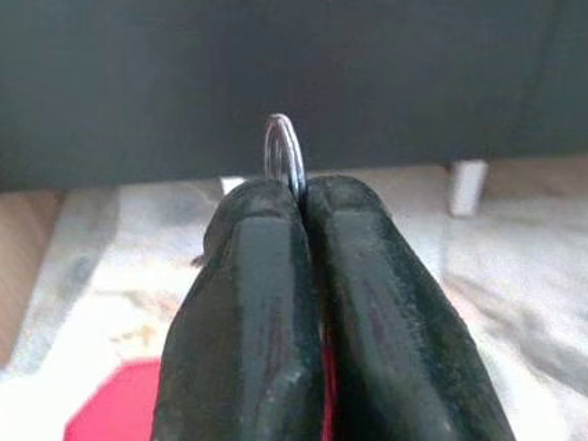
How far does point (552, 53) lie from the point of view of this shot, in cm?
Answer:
65.4 cm.
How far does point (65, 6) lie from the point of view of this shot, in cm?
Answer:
58.2 cm.
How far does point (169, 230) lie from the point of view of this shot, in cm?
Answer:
101.9 cm.
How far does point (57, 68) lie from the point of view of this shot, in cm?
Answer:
64.2 cm.
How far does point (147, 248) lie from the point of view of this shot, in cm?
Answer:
99.6 cm.
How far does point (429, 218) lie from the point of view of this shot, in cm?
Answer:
100.1 cm.
